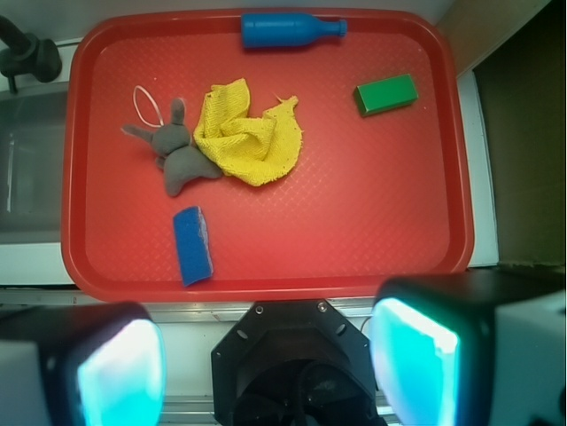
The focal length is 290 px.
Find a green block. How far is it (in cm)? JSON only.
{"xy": [387, 93], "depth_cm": 30.7}
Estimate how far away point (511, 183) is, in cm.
29.3
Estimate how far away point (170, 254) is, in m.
0.305
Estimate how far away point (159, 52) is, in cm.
32.5
